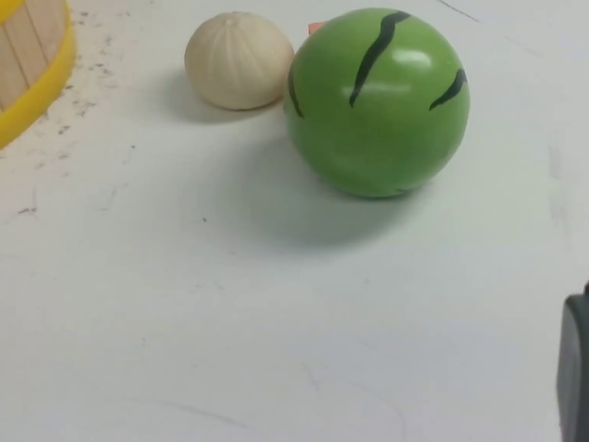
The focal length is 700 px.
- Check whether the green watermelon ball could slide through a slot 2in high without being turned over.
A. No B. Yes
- A
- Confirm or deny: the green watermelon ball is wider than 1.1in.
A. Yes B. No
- A
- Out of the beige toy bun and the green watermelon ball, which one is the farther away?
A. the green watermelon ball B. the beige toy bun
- B
